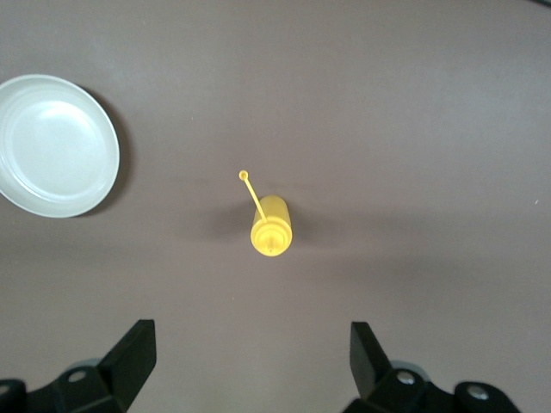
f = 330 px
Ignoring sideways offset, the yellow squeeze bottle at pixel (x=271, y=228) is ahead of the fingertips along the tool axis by 20.9 centimeters.
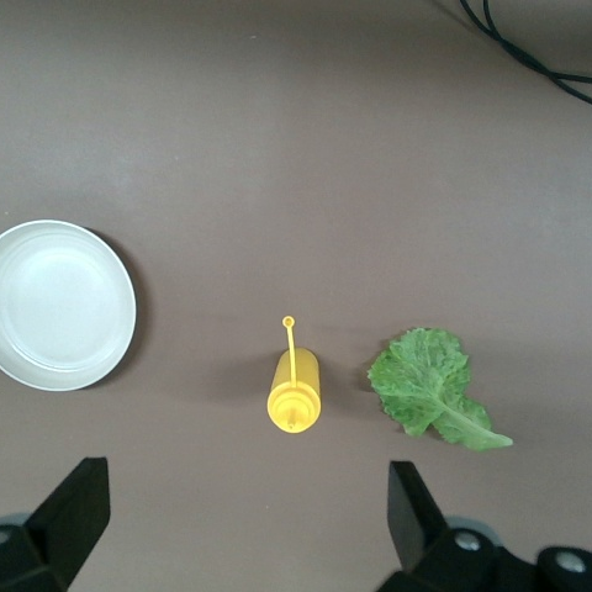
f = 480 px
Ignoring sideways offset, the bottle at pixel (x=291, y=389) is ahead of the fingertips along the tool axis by 25.2 centimeters.
